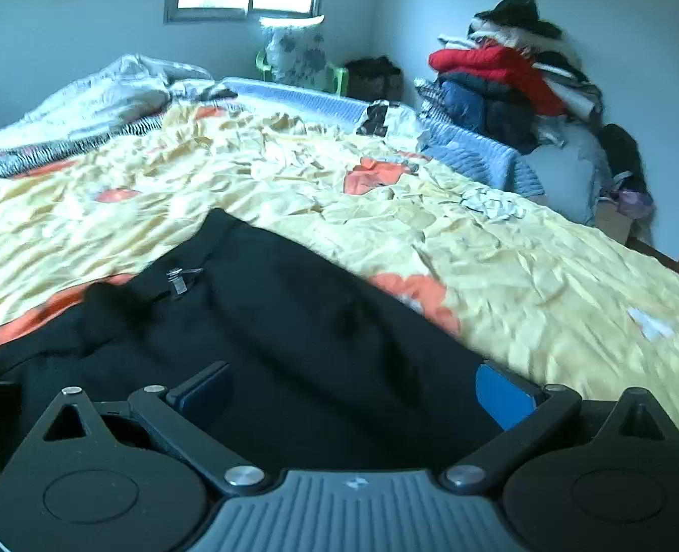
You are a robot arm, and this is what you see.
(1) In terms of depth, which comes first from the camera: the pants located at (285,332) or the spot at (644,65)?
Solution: The pants located at (285,332).
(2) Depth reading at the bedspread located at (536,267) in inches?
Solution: Around 14.6 in.
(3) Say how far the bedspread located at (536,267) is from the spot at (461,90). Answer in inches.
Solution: Around 56.6 in.
